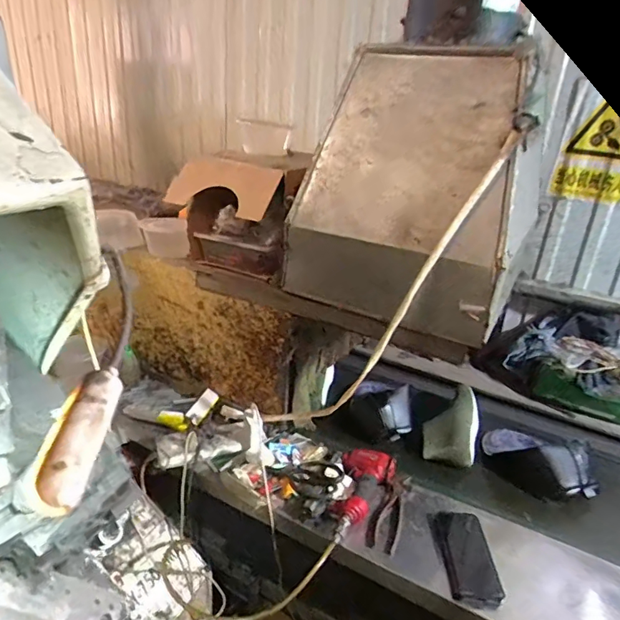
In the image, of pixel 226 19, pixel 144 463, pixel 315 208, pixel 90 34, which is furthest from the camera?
pixel 90 34

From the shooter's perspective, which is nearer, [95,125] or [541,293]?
[541,293]

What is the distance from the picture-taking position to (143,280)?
1.178 m

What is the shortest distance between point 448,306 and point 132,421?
0.775m

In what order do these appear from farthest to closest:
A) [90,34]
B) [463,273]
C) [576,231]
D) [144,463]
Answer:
1. [90,34]
2. [576,231]
3. [144,463]
4. [463,273]

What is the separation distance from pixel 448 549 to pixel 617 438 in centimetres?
61.6

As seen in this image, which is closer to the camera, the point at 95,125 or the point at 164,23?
the point at 164,23

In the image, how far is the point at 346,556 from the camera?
0.886 meters

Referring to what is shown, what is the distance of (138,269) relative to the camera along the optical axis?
116.8 cm

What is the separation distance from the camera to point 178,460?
3.312ft

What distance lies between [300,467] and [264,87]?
1249 mm

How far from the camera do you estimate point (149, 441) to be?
1103mm

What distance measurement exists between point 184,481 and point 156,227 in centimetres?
59.9

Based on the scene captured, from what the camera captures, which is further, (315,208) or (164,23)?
(164,23)

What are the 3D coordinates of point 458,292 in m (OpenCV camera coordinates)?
(0.271, -0.032, 0.864)

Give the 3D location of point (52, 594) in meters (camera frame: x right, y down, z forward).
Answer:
(-0.229, 0.254, 0.423)

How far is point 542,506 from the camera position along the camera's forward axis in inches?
41.47

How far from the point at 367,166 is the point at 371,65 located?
0.191 metres

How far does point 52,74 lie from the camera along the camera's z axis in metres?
2.064

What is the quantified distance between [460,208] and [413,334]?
0.250 metres

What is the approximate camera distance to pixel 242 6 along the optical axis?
1.514m

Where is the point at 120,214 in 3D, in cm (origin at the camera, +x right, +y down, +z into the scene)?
(-47.4, -24.0, 118.7)

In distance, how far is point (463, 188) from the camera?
86.6 centimetres
